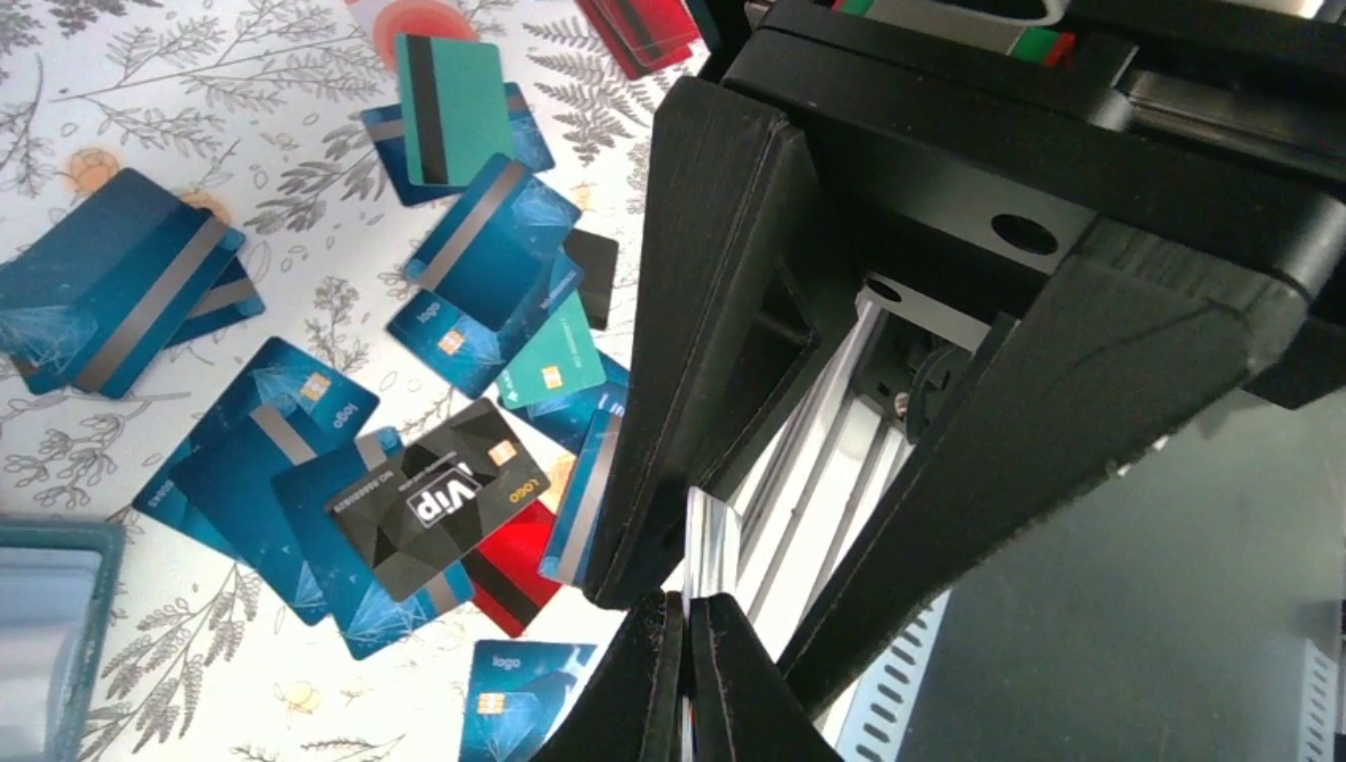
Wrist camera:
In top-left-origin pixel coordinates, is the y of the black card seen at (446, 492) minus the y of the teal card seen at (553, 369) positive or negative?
positive

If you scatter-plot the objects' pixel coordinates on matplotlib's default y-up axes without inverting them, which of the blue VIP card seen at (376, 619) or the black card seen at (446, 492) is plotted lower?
the black card

